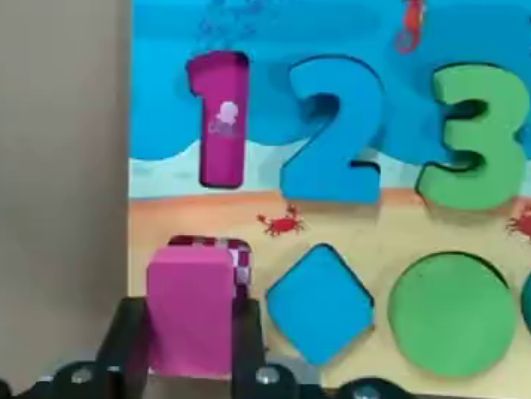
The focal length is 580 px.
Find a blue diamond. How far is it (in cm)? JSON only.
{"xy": [320, 304], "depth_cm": 16.6}
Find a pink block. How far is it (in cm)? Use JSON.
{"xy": [192, 301], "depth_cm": 14.8}
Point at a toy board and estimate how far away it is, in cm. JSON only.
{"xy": [177, 0], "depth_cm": 15.7}
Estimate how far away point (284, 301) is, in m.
0.166
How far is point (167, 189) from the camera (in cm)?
16.6
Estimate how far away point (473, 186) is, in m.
0.155
